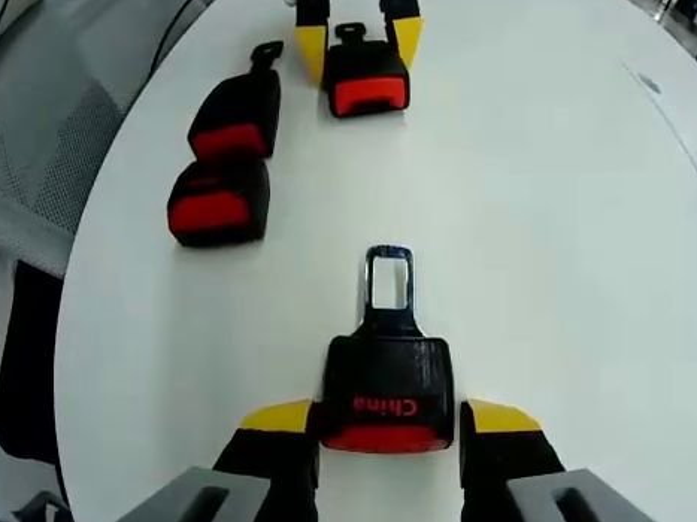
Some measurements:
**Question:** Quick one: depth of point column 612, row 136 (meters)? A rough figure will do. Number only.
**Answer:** 0.20

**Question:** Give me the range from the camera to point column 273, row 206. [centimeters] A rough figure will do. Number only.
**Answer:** 17

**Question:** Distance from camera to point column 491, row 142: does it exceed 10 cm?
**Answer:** yes

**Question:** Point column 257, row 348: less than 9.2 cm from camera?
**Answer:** no

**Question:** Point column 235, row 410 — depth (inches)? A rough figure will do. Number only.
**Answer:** 5

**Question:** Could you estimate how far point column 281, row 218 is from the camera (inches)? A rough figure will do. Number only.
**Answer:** 7

